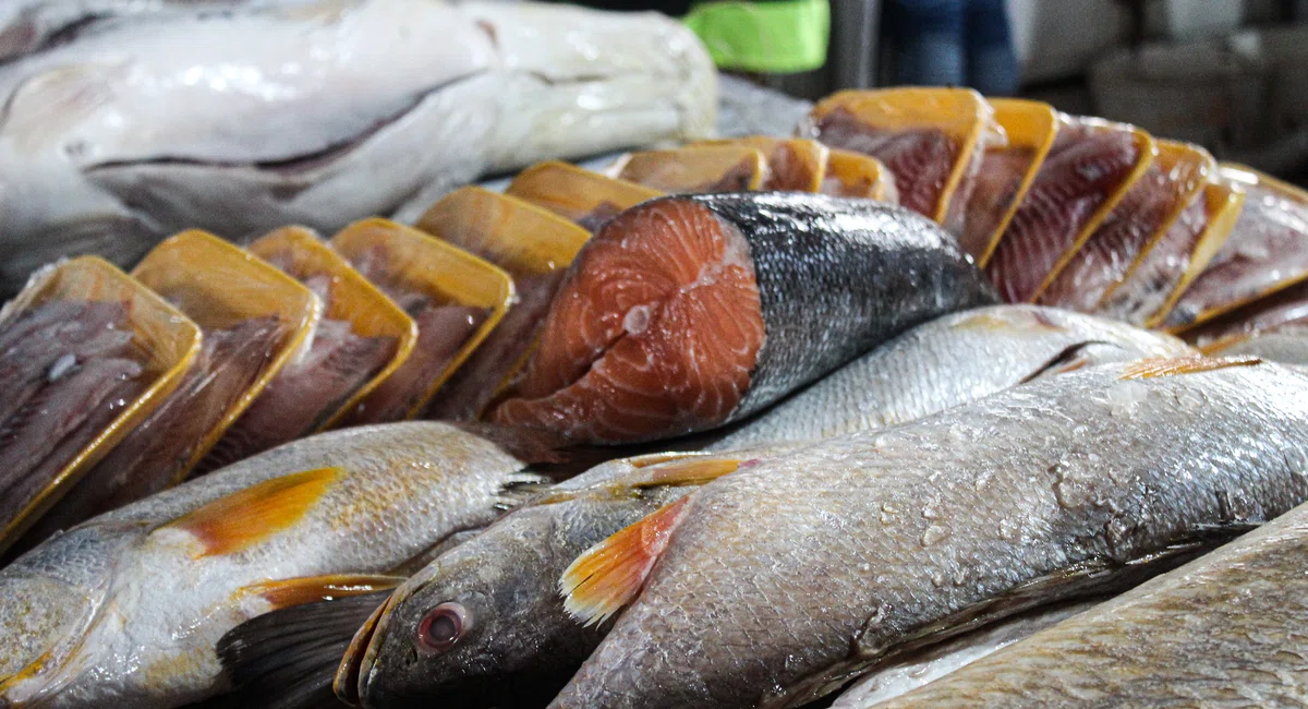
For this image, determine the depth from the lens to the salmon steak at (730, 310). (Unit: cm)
The salmon steak at (730, 310) sits about 77.8cm away.
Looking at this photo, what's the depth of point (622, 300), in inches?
Point (622, 300) sits about 31.1in away.
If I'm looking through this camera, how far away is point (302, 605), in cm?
Its depth is about 66.0cm.
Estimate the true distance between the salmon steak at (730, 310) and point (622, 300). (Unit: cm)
6.0cm
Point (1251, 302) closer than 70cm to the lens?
No.
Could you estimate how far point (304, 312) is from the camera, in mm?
The camera is 847mm from point (304, 312).
